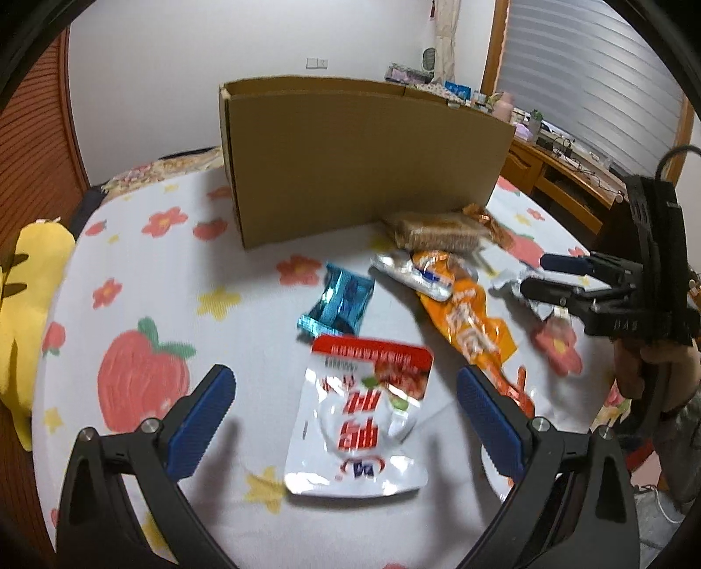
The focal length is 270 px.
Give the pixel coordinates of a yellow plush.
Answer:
[26,307]

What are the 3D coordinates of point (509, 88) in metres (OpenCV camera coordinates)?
(1.166, -1.471, 1.259)

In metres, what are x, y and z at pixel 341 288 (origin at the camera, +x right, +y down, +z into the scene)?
(-0.004, -0.002, 0.169)

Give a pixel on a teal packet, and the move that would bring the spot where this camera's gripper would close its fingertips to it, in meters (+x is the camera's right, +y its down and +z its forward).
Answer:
(340, 302), offset (-0.005, -0.028, 0.031)

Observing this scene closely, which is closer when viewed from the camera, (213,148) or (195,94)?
(213,148)

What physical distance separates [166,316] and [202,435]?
0.118m

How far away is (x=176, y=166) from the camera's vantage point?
0.938 metres

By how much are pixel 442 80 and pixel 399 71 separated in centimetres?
36.0

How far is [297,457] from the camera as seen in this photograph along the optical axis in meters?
0.106

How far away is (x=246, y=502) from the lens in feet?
0.303

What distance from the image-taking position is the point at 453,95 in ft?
4.889

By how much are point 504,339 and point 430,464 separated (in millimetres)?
96

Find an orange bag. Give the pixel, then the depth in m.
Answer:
(473, 324), 0.158 m

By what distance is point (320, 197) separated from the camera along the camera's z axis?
20.6cm

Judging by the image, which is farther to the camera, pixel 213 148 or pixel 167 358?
pixel 213 148

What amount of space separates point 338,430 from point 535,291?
0.167 metres

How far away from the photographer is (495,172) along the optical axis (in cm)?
27.3

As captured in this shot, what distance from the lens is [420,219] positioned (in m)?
0.224

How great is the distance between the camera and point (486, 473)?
0.109 m

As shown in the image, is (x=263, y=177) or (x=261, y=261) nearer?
(x=263, y=177)

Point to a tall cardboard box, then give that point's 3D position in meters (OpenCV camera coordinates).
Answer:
[351,158], at (0.002, -0.102, 0.188)
